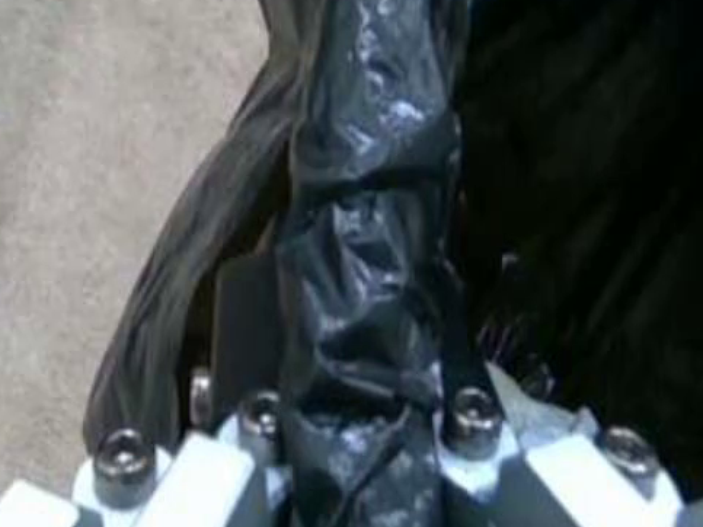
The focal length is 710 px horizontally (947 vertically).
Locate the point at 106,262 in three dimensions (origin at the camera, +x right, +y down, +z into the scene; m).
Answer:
(-0.178, 0.000, 0.502)

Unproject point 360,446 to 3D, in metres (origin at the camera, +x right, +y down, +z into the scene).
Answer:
(0.001, 0.017, 0.091)

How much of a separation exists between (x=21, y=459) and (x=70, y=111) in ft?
0.650

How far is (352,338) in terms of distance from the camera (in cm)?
9.5

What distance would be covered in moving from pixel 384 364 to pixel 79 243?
45.2 cm

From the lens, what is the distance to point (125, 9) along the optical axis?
554mm

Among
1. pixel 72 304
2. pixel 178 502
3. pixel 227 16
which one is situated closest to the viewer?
pixel 178 502

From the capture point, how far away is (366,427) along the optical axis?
0.092 metres

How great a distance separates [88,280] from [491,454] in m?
0.450

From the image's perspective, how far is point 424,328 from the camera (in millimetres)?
99

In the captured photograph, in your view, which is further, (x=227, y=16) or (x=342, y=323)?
(x=227, y=16)

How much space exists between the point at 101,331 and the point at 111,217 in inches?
2.58

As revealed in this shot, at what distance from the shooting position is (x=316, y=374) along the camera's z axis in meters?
0.093

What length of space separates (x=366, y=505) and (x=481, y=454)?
0.67 inches

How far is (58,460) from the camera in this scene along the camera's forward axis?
459mm

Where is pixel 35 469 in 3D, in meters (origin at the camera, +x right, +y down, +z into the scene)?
(-0.211, 0.104, 0.454)

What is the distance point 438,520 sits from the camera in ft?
0.305

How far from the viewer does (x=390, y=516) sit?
0.292ft

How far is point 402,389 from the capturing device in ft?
0.312

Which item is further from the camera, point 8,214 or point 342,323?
point 8,214

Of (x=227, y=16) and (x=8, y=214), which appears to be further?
(x=227, y=16)

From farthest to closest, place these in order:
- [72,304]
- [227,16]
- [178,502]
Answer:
[227,16] > [72,304] > [178,502]
